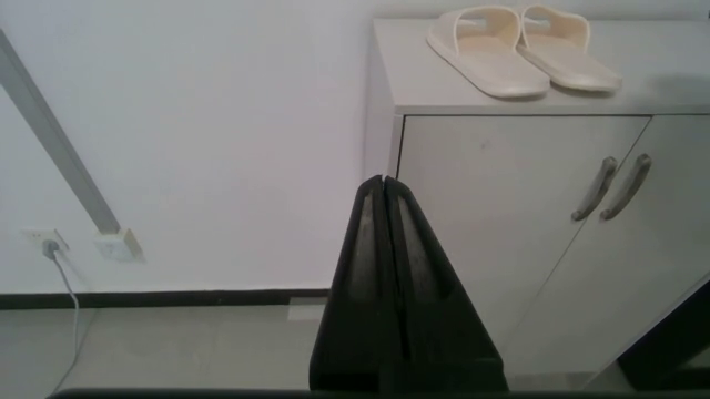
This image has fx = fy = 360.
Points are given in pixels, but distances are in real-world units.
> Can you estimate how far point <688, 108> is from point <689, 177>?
95 mm.
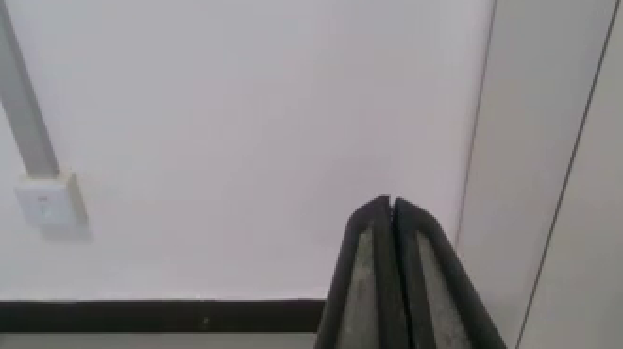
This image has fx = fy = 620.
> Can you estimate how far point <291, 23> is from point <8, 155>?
335 mm.
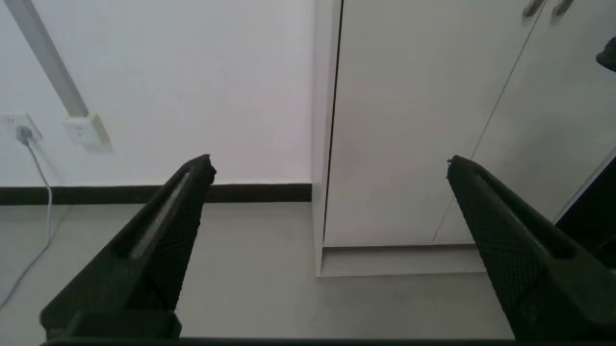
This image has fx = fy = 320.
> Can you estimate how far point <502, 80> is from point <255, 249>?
552 mm.
